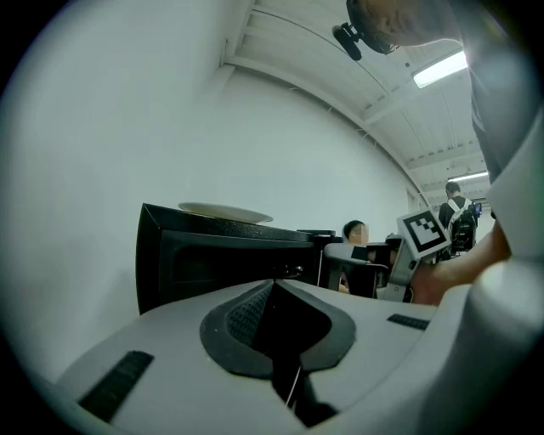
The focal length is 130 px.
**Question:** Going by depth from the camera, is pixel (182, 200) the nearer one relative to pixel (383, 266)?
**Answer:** no

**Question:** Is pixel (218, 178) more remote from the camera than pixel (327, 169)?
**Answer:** no

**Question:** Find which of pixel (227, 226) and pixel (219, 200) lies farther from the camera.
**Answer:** pixel (219, 200)

